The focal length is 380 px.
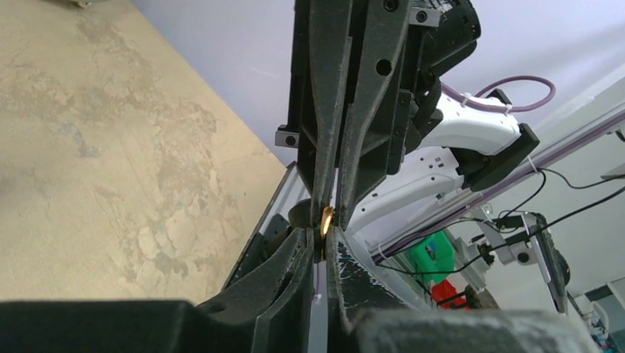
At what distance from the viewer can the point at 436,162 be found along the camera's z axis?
1.756 ft

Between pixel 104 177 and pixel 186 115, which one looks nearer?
pixel 104 177

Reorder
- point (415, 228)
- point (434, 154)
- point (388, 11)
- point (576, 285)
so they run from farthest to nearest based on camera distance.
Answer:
point (576, 285) → point (415, 228) → point (434, 154) → point (388, 11)

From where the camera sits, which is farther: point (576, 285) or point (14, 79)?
point (576, 285)

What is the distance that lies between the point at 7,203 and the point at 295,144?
1.093 ft

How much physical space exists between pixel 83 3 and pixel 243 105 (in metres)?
0.324

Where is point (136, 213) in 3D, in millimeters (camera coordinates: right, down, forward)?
(-223, 46, 493)

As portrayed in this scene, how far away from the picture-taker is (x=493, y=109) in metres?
0.447

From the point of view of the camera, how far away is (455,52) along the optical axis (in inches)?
10.97

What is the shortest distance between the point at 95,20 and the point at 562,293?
892 mm

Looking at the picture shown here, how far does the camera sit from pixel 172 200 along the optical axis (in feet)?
1.807

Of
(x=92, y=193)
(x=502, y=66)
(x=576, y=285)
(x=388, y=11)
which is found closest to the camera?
(x=388, y=11)

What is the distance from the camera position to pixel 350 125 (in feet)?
0.541

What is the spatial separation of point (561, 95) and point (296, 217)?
0.643 m

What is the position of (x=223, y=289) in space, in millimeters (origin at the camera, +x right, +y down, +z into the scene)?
(-20, 25, 85)

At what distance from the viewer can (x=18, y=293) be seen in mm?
355

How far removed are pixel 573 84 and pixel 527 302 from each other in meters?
2.460

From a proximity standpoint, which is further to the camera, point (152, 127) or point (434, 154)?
point (152, 127)

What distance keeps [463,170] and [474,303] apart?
1.511m

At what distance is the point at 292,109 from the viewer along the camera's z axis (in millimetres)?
227

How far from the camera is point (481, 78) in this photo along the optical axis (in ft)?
2.518

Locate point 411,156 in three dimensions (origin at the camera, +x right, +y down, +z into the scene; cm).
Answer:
(14.8, -3.0, 54.9)

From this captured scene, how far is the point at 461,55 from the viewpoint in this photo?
0.295 m
